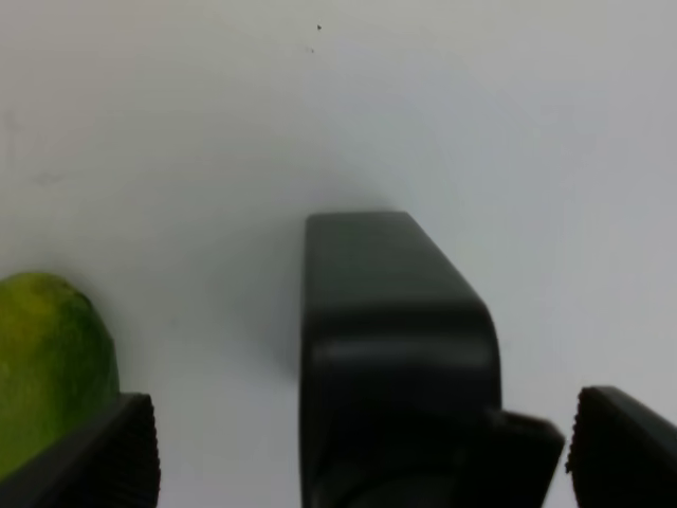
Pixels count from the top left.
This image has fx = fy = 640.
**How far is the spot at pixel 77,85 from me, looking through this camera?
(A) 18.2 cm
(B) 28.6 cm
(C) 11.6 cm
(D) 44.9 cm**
(A) 18.2 cm

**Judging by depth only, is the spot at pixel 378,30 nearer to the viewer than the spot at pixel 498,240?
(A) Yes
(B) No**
(A) Yes

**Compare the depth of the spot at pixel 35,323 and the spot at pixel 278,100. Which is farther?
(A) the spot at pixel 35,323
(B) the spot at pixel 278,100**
(B) the spot at pixel 278,100

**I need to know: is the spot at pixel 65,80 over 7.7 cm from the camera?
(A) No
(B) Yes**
(B) Yes

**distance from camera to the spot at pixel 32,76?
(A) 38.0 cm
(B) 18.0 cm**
(B) 18.0 cm

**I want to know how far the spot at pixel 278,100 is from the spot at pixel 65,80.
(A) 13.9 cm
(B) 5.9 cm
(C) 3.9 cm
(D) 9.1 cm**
(B) 5.9 cm

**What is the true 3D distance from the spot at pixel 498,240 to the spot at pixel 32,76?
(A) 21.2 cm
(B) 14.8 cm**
(B) 14.8 cm

